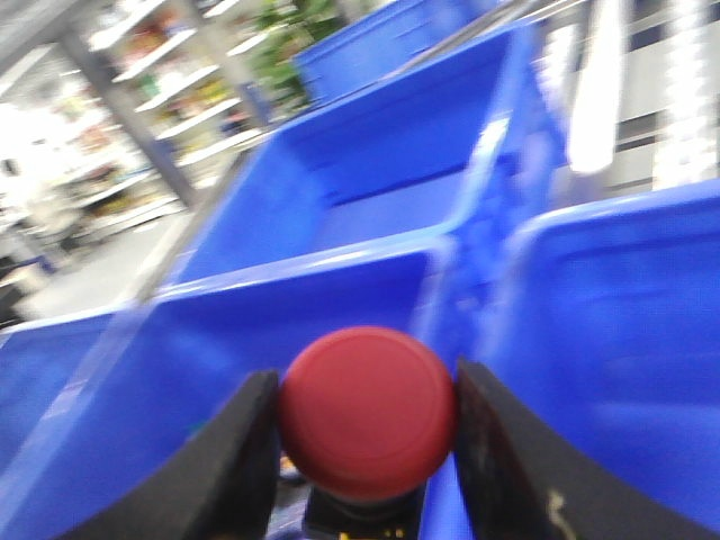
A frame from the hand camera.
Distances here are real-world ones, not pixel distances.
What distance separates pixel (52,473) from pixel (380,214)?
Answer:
Around 50.7 centimetres.
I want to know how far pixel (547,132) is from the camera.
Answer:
Around 60.0 centimetres.
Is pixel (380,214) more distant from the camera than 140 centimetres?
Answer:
No.
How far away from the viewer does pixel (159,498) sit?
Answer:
Around 7.1 centimetres.
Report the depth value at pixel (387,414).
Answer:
Around 9.9 centimetres.
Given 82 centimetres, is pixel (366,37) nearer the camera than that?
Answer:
No.
